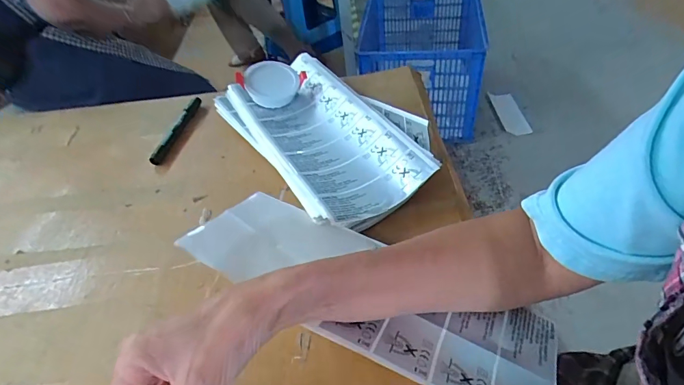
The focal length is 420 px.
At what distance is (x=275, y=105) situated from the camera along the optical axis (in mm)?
551

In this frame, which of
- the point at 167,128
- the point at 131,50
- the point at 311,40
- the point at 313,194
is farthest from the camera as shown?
the point at 311,40

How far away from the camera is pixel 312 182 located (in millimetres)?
433

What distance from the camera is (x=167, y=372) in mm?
235

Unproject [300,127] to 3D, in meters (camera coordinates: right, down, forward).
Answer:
(-0.052, -0.081, 0.518)

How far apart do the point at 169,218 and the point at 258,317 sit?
26.3cm

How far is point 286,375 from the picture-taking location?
32.6 cm

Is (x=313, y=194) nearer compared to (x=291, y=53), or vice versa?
(x=313, y=194)

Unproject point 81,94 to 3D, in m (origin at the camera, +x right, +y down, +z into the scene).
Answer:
(-0.719, -0.271, 1.147)

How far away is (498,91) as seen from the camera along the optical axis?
7.012 feet

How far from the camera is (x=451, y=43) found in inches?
81.88

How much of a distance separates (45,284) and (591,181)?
19.61 inches

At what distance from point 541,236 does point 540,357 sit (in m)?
0.094

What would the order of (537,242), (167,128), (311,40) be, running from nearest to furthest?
(537,242) < (167,128) < (311,40)

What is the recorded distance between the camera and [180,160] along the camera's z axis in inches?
21.33

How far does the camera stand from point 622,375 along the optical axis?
1.320ft

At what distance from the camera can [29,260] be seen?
44.2 cm

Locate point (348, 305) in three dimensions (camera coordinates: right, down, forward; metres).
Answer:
(0.004, 0.078, 0.285)

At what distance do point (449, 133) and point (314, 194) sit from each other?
4.706ft

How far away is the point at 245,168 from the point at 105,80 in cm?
88.7

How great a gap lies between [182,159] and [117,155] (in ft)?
0.296

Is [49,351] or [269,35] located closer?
[49,351]

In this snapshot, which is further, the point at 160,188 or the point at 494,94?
the point at 494,94
